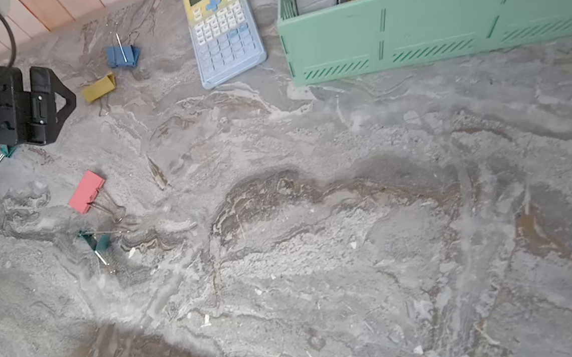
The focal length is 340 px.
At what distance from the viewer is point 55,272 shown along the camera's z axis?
37.9cm

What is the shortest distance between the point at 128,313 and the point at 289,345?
0.595 feet

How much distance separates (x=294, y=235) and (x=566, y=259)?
7.57 inches

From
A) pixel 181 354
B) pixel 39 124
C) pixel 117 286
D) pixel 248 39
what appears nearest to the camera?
pixel 39 124

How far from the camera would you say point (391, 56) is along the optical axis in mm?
354

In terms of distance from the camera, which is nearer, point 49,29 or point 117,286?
point 117,286

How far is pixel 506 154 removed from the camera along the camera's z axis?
32.5cm

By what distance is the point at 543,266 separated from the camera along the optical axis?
295mm

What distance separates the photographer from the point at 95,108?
456 millimetres

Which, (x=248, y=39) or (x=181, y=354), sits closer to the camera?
(x=181, y=354)

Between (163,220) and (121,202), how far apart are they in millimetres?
70

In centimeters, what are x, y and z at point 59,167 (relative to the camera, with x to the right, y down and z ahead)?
(-33.5, -1.7, 43.7)

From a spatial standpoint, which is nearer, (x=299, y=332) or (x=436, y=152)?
(x=299, y=332)

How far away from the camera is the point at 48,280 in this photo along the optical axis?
0.378 meters

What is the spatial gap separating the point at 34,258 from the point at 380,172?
1.454 ft

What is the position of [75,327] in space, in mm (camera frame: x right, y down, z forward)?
(-250, 167, 349)

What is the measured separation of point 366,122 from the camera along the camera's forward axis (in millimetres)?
359

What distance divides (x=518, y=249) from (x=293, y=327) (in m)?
0.180

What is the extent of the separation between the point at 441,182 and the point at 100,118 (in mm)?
422

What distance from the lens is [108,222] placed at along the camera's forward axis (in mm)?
386

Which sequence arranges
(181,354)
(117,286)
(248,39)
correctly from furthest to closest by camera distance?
1. (248,39)
2. (117,286)
3. (181,354)

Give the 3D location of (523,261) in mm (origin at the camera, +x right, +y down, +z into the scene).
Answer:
(169, 59, 297)

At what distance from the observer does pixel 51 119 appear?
0.283 meters
